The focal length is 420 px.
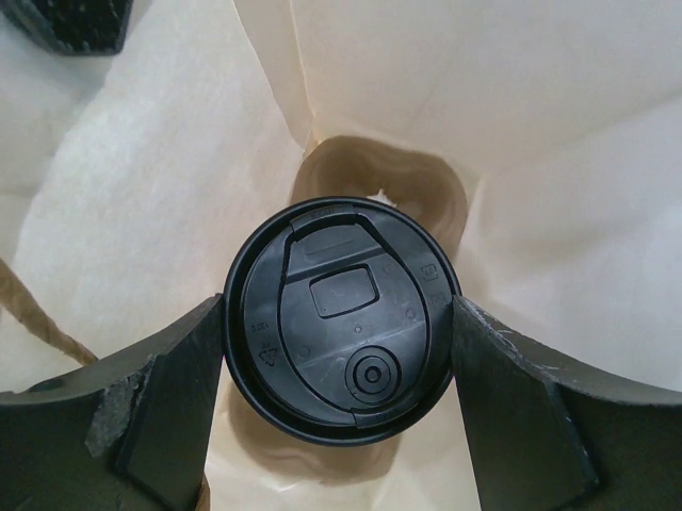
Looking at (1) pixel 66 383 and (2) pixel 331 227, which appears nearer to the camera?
(1) pixel 66 383

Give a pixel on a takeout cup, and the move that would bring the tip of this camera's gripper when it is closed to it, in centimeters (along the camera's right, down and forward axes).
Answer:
(321, 289), offset (-0.6, -0.5, -1.0)

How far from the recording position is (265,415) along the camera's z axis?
0.429 feet

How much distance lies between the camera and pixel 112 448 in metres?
0.07

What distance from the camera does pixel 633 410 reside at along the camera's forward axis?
0.05 metres

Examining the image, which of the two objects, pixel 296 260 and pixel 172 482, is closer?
pixel 172 482

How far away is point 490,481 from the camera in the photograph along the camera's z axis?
10.2 centimetres

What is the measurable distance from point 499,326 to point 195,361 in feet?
0.27

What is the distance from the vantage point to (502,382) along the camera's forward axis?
0.09m

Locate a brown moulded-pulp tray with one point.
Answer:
(426,192)

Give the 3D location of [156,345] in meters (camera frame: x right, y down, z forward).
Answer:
(-0.045, 0.023, 0.099)

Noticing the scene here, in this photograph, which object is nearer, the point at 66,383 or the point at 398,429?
the point at 66,383

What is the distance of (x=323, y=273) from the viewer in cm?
14.0

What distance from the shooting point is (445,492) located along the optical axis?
26.0 cm

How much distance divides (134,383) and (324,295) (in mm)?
70

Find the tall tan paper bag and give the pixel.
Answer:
[480, 106]

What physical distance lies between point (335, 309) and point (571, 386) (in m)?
0.08

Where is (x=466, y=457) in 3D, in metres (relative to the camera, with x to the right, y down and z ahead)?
(0.077, 0.129, 0.257)

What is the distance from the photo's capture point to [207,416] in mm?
116
